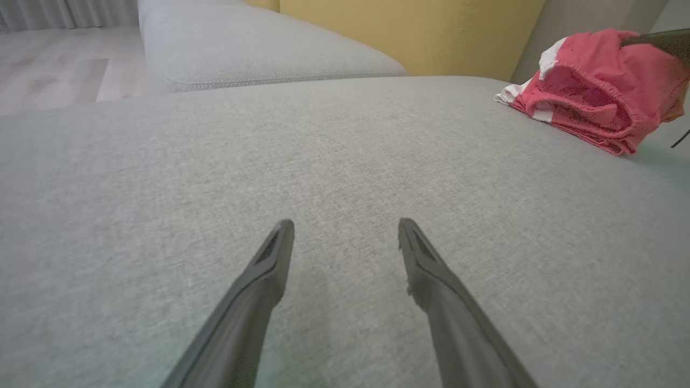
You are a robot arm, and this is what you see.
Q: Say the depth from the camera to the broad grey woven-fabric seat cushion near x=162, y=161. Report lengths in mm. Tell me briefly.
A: 155 millimetres.
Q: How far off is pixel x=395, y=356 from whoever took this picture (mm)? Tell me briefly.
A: Pixel x=395, y=356 sits about 93 millimetres away.
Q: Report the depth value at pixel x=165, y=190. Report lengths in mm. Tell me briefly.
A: Somewhere near 136 millimetres.
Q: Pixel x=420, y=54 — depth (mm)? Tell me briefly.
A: About 660 millimetres from the camera.
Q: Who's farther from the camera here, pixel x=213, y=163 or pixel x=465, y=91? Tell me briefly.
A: Pixel x=465, y=91, by depth.
